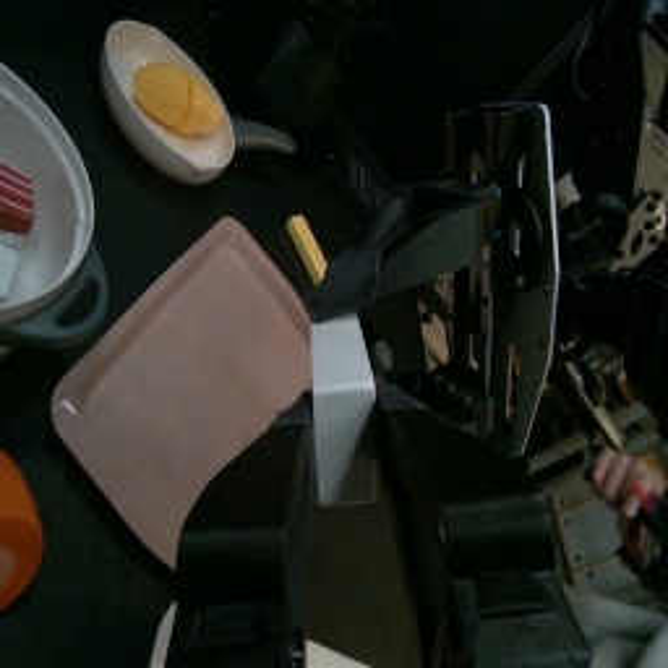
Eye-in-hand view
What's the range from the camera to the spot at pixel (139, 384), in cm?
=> 25.6 cm.
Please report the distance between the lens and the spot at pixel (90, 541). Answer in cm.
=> 20.4 cm.
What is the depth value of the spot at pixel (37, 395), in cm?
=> 21.2 cm.
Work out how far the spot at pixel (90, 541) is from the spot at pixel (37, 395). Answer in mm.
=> 64 mm.
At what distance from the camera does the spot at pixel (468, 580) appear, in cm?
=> 7.2 cm.
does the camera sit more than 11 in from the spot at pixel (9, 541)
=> No.
